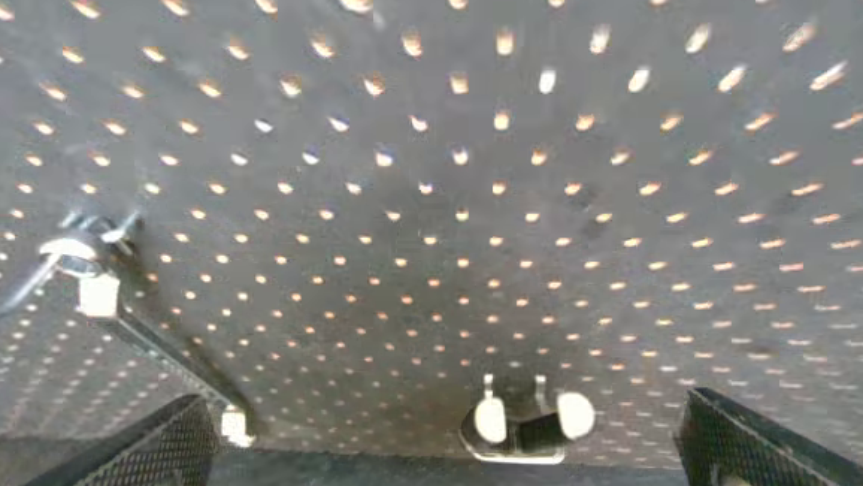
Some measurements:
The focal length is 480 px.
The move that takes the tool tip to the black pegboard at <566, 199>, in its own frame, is 42 mm right, 15 mm up and 87 mm forward.
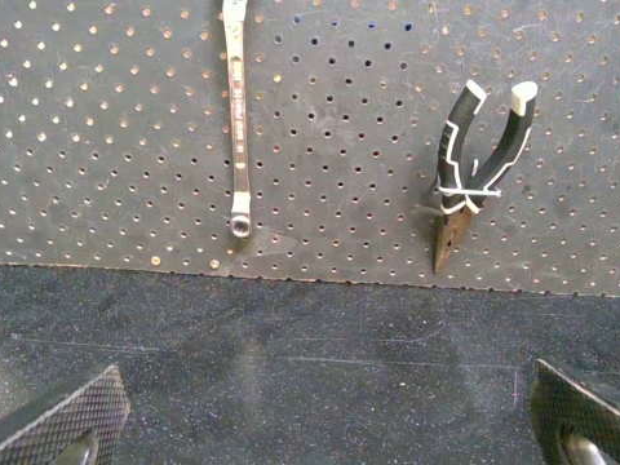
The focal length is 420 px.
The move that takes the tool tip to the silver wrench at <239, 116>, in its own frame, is 63 mm left, 17 mm up and 235 mm forward.
